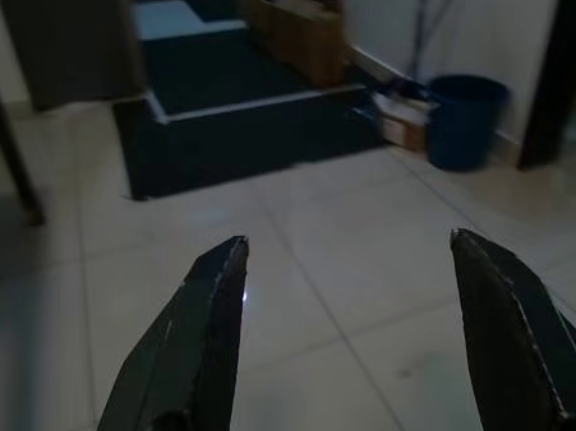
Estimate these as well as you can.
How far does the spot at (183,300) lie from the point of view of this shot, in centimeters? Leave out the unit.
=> 9.3
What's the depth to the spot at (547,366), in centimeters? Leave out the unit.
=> 7.1
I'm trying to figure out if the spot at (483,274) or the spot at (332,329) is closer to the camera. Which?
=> spot at (483,274)
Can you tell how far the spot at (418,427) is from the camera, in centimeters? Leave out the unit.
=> 101.7
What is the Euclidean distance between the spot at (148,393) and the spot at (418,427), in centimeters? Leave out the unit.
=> 105.5
